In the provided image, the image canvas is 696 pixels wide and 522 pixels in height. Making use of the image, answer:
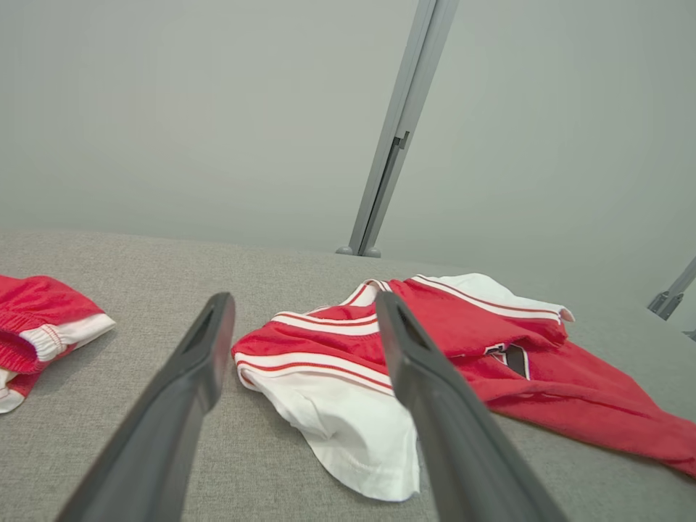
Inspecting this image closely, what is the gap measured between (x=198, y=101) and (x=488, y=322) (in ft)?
1.841

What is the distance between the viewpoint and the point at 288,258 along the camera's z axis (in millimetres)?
460

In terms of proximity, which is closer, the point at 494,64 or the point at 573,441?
the point at 573,441

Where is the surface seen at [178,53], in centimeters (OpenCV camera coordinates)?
(-26.8, -33.0, 54.8)

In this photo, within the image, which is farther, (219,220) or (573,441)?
(219,220)

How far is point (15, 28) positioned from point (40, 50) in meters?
0.039

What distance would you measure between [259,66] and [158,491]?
65.7cm

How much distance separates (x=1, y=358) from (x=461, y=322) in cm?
35.6

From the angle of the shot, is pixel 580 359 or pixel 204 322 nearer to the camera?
pixel 204 322

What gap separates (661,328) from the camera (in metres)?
0.567

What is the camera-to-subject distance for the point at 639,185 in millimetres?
936

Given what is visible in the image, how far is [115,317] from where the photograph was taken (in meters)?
0.280

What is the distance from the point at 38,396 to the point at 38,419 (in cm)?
1.7

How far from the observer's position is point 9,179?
561 millimetres

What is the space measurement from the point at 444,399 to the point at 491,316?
0.327 m

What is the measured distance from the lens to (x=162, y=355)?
0.844 ft

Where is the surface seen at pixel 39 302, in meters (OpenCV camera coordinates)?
(-0.208, 0.028, 0.216)

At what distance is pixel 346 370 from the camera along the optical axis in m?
0.255

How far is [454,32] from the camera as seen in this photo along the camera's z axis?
2.139ft

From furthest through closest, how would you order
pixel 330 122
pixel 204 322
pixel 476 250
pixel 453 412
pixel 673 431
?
pixel 476 250 > pixel 330 122 > pixel 673 431 > pixel 204 322 > pixel 453 412

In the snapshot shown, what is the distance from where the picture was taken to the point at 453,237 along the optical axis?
34.81 inches

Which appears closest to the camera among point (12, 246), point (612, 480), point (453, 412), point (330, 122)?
point (453, 412)

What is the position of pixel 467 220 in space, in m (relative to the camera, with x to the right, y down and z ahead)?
(0.279, -0.095, 0.869)
